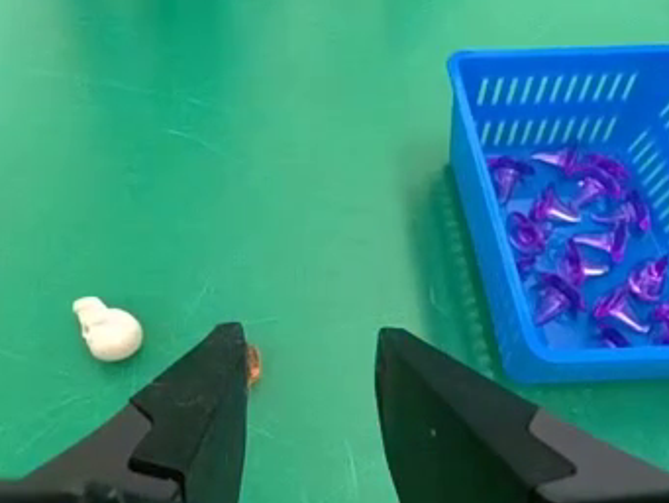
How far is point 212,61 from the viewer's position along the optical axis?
37.1cm

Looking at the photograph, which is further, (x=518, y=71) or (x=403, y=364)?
(x=518, y=71)

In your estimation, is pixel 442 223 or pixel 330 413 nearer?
pixel 330 413

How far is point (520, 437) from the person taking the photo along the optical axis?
0.07m

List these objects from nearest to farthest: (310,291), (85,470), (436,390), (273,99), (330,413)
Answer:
(85,470)
(436,390)
(330,413)
(310,291)
(273,99)

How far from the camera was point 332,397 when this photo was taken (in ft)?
0.85

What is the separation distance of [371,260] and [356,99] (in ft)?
0.35

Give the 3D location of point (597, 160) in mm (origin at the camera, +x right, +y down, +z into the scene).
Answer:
(132, -46, 342)

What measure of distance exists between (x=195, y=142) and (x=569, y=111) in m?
0.19

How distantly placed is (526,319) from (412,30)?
229 mm

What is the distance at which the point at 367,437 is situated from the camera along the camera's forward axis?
252mm

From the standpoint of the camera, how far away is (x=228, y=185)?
12.58 inches

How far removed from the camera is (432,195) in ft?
1.07

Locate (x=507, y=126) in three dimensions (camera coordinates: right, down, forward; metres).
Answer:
(0.086, -0.063, 0.336)

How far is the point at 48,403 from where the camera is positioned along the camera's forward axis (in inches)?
9.74

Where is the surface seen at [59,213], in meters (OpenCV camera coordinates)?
(-0.136, -0.019, 0.302)

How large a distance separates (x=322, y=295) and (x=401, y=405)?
198 millimetres

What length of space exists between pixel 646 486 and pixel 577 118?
0.998 feet

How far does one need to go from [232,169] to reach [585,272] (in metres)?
0.17

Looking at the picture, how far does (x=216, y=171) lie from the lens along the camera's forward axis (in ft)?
1.06

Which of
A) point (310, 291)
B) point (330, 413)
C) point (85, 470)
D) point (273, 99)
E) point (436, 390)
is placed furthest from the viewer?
point (273, 99)

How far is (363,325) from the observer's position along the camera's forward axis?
0.28 metres

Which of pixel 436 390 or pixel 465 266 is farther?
pixel 465 266
